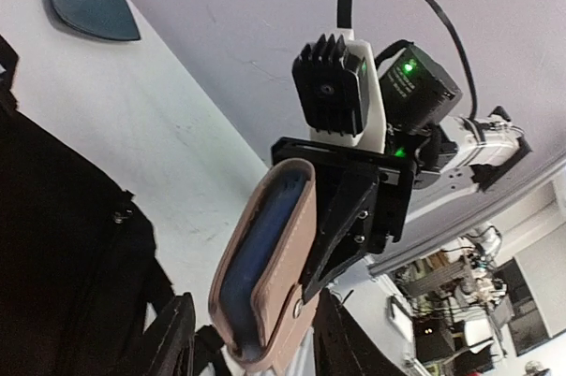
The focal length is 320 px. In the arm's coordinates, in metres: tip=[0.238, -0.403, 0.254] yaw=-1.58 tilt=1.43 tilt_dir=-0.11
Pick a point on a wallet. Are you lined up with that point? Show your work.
Wallet: at (260, 315)
Going straight down, the gripper lands at: (237, 345)
Offset right in the picture ≈ 0.000 m
Offset up in the picture ≈ 0.007 m
Picture right, in the arm's axes = (cos(yaw), sin(yaw)) = (cos(-1.58), sin(-1.58)) = (-0.009, -1.000)
Picture up, in the arm's axes = (-sin(yaw), cos(yaw)) = (1.000, -0.009)
Move = offset right × picture right + offset up × picture up = 0.000 × (-0.009, -1.000) + 0.007 × (1.000, -0.009) = (0.007, 0.000) m
Goal = tip + move = (0.238, -0.403) + (0.007, 0.000) = (0.245, -0.403) m
Distance to move = √(0.007² + 0.000²) = 0.007 m
Lined up (within 0.02 m)? 0.007 < 0.02, so yes
